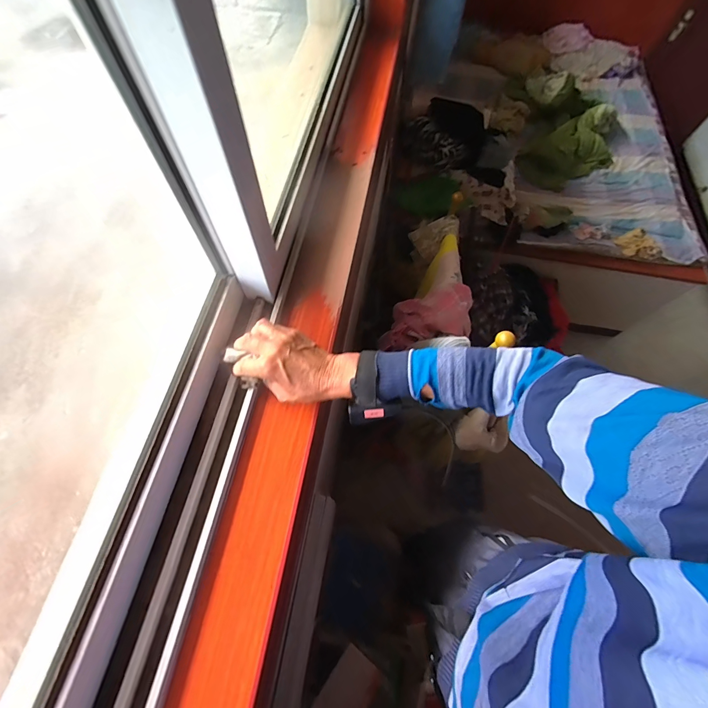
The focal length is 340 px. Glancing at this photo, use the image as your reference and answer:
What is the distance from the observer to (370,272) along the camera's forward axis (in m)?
1.637

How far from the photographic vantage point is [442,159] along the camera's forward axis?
5.637ft

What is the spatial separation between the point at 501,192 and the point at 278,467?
1969mm

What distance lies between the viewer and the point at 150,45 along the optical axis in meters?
0.247

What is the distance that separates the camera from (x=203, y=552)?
1.311ft

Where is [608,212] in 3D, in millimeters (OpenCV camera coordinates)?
(1649, -917, 2195)

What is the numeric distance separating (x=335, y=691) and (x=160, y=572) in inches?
38.40

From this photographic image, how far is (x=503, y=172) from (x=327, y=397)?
1.947 metres

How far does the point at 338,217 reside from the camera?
2.110 feet

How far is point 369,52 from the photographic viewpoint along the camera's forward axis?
0.877 meters

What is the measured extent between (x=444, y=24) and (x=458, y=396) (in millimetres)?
1250

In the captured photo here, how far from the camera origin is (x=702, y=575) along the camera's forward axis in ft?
0.591

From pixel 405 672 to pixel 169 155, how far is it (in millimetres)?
1427

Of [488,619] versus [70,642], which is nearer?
[70,642]

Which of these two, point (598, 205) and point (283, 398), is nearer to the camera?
point (283, 398)

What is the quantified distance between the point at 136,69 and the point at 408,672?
58.54 inches

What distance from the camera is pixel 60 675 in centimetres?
30.4

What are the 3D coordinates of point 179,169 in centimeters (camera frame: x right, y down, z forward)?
(-17.5, -18.5, 34.0)

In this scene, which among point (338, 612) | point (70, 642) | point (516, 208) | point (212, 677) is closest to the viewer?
point (70, 642)

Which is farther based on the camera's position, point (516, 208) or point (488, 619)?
point (516, 208)

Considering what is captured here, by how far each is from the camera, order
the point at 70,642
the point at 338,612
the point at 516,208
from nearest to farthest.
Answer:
the point at 70,642, the point at 338,612, the point at 516,208

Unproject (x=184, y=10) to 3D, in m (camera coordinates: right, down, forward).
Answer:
(-0.116, -0.235, 0.232)

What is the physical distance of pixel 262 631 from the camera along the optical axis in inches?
14.94
